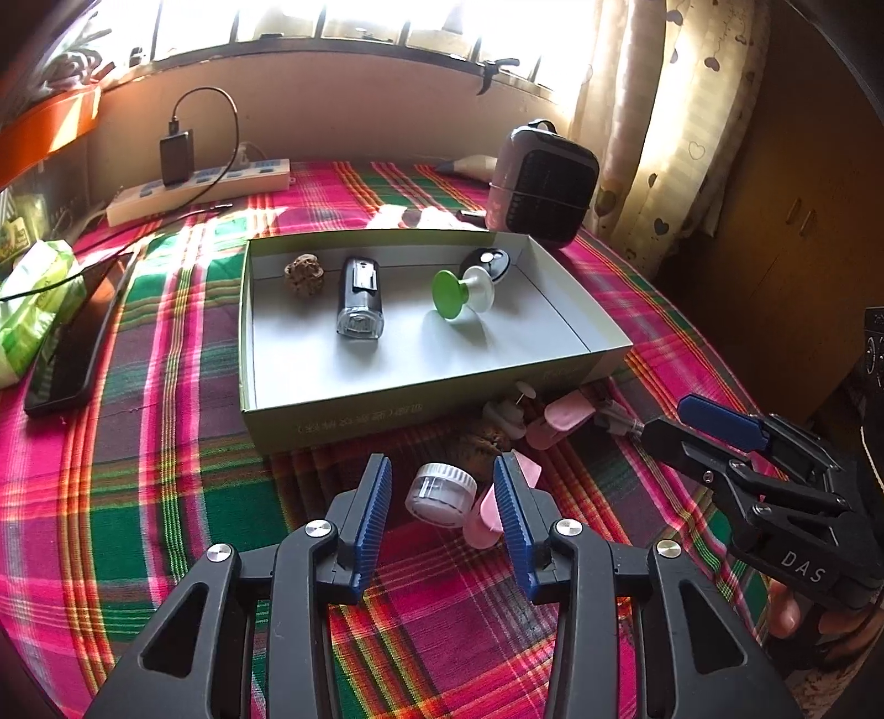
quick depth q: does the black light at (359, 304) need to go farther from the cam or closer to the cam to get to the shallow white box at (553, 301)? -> Farther.
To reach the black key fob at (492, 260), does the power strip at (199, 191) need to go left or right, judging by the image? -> Right.
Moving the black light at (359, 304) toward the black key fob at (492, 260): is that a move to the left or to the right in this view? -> Right.
